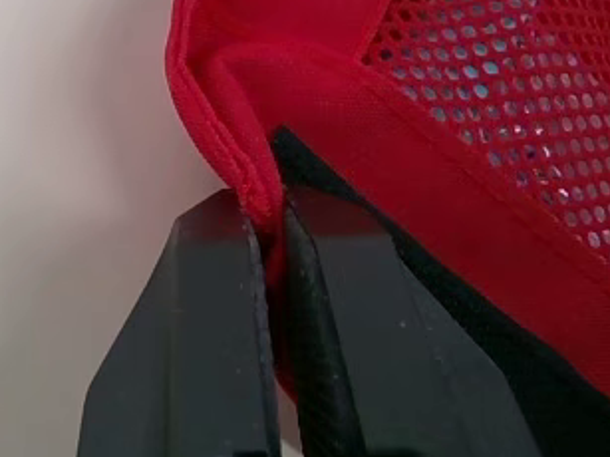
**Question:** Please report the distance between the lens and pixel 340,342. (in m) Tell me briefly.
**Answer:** The z-distance from the camera to pixel 340,342 is 0.068 meters.

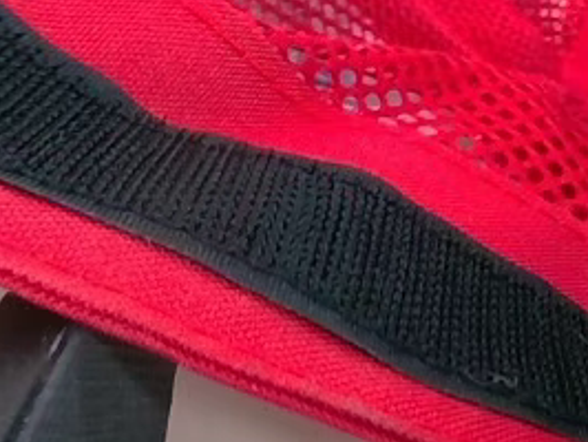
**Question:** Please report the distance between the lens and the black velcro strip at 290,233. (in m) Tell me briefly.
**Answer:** The z-distance from the camera to the black velcro strip at 290,233 is 0.091 meters.

